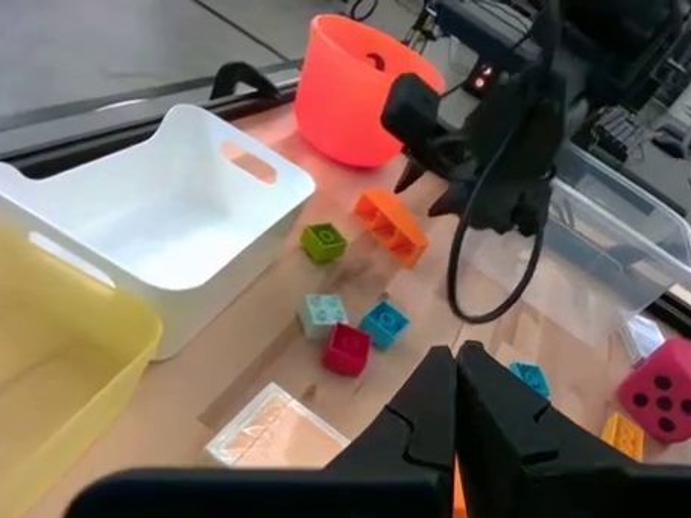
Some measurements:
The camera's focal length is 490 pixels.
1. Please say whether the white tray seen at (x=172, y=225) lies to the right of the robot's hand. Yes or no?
No
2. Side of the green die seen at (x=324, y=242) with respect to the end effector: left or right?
left
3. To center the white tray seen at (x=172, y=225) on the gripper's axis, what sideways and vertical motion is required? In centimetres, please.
21 left, 5 down
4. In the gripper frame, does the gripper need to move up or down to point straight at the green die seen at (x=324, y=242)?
down
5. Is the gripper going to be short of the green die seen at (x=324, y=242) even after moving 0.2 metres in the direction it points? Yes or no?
Yes
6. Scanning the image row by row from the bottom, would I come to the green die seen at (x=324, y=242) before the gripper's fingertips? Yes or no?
No
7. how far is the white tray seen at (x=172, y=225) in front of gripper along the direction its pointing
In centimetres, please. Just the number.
31
